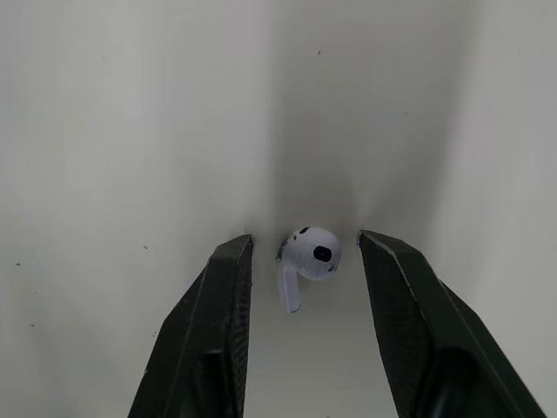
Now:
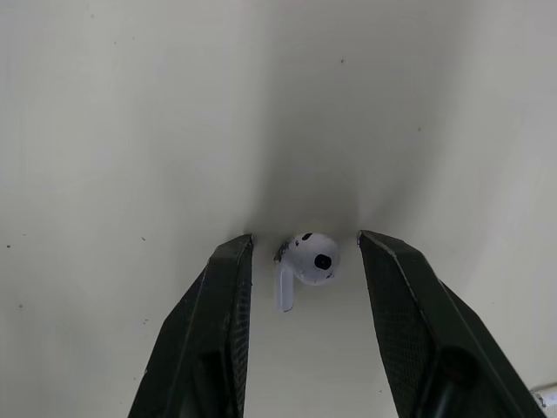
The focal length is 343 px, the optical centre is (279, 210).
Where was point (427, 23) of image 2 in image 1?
[398, 32]
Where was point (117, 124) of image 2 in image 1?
[116, 153]
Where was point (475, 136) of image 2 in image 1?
[462, 134]
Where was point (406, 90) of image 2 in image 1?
[387, 96]
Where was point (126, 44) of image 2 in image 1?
[119, 80]
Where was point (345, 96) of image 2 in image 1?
[328, 107]
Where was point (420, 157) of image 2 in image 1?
[410, 159]
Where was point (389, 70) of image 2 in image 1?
[367, 78]
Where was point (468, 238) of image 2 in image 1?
[470, 237]
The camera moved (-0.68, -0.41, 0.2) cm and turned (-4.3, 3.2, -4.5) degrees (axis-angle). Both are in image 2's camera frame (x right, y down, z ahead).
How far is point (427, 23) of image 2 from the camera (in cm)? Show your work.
In image 1: (398, 32)
Lens distortion: small
Corrected for the turn = (398, 32) rotated by (4.3, -3.2, 4.5) degrees = (396, 11)
Parallax in x = 396 − 427 = -31 px
Pixels from centre = 396 − 279 = 117 px
Depth = (focal length × move right − pixels from centre × move ahead) ÷ parallax = (343 × (-0.68) − 117 × 0.2) ÷ (-31) = (-233.24 − 23.4) ÷ (-31) = -256.64 ÷ (-31) = 8.3 cm
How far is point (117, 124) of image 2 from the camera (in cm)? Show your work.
In image 1: (116, 153)
Lens distortion: small
Corrected for the turn = (116, 153) rotated by (4.3, -3.2, 4.5) degrees = (95, 110)
Parallax in x = 95 − 117 = -22 px
Pixels from centre = 95 − 279 = -184 px
Depth = (focal length × move right − pixels from centre × move ahead) ÷ parallax = (343 × (-0.68) − (-184) × 0.2) ÷ (-22) = (-233.24 − (-36.8)) ÷ (-22) = -196.44 ÷ (-22) = 8.9 cm
